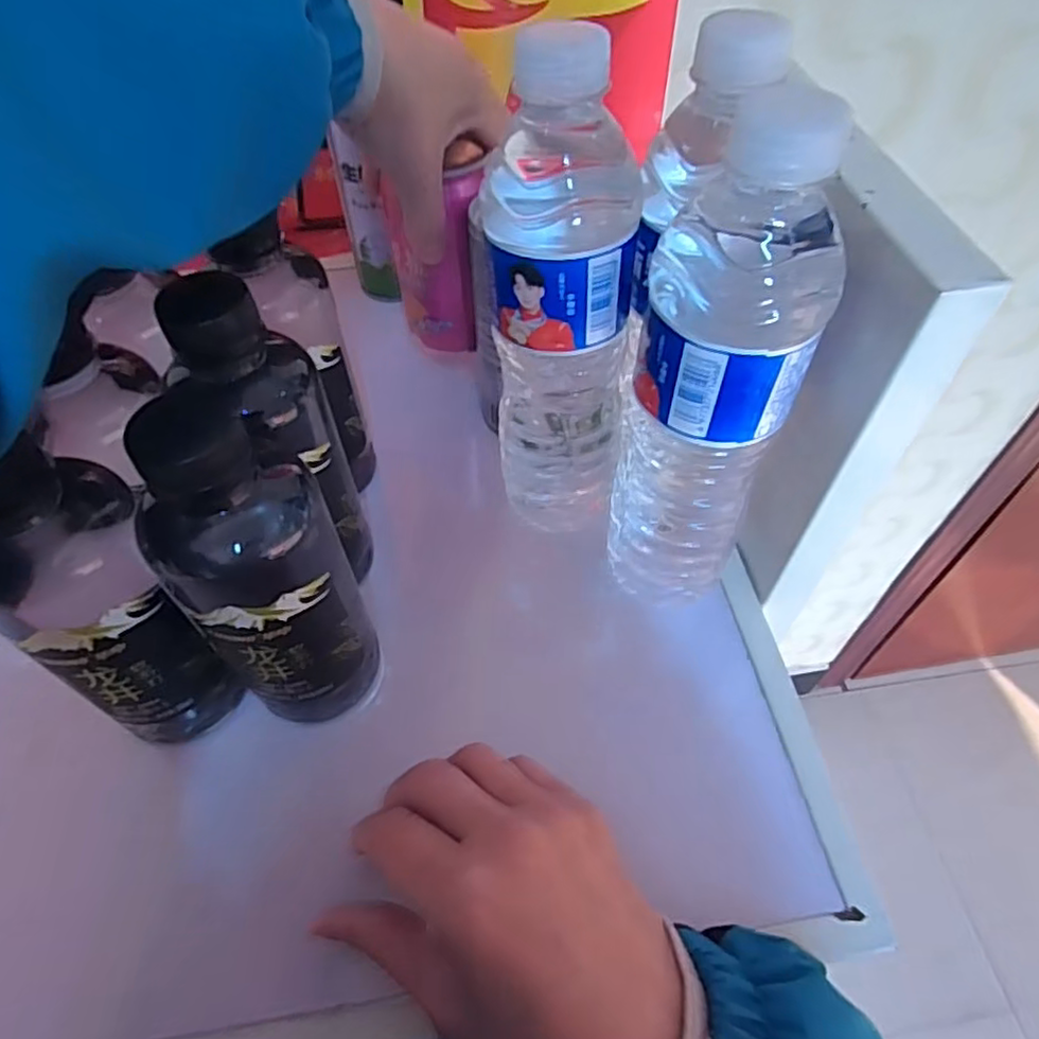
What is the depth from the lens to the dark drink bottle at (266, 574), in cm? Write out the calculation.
Opposite edges: (154, 397), (349, 710)
Real size parallel to the image plane: about 13.9 cm
Size in pixels = sqrt((349 - 154)^2 + (710 - 397)^2) = 369 px
Focal length: about 690 px
Distance from the camera = focal length * real size / size in pixels = 690 * 13.9 / 369 = 26.0 cm
